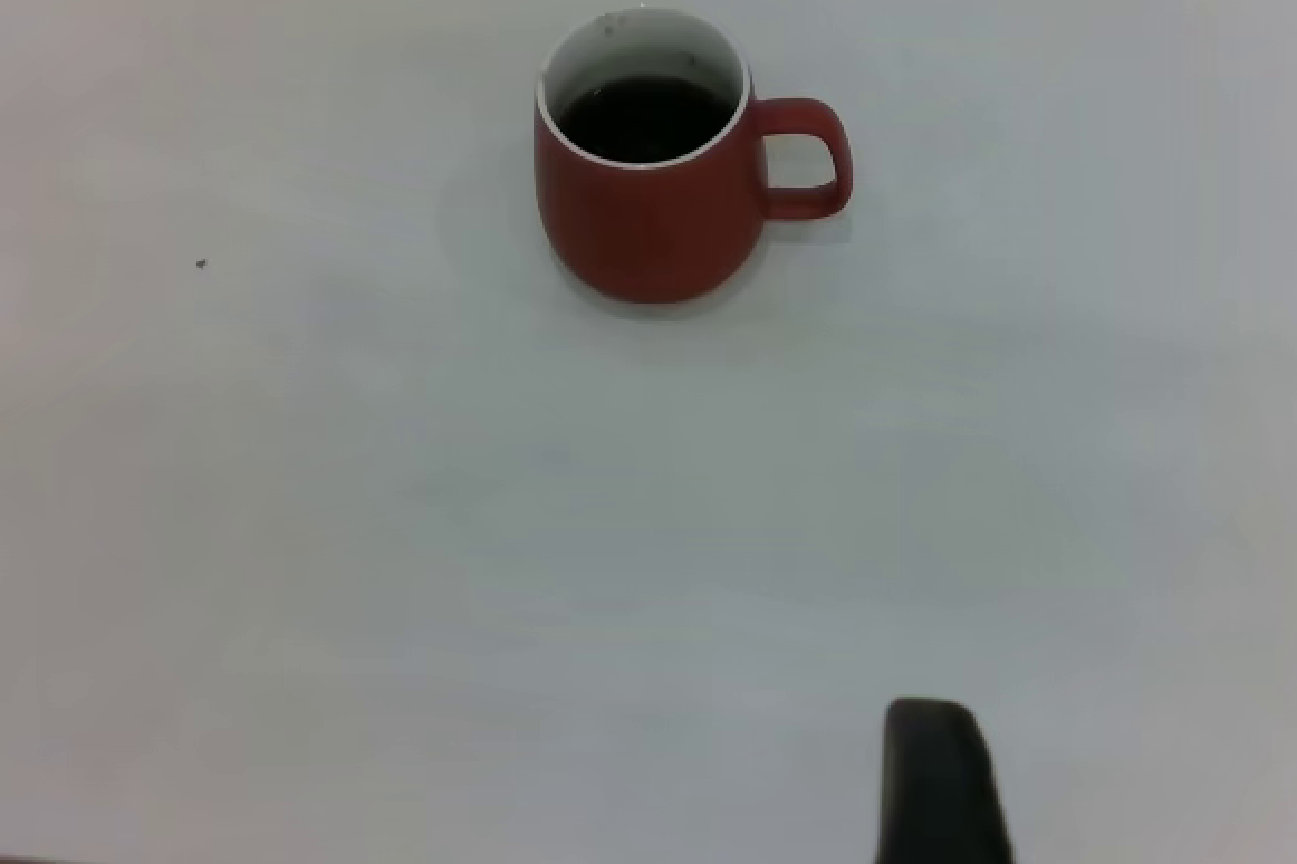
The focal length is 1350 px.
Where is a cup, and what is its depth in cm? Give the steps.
Location: (650, 186)
Edges: (596, 20), (744, 262)
Span in pixels = √((744 - 596)² + (262 - 20)²) = 284 px
Real span ≈ 11.2 cm
Depth = focal length × real span / span in pixels = 1350 × 11.2 / 284 = 53.2 cm
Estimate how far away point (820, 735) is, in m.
0.48
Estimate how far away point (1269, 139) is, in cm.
61.4
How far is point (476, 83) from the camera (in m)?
0.63
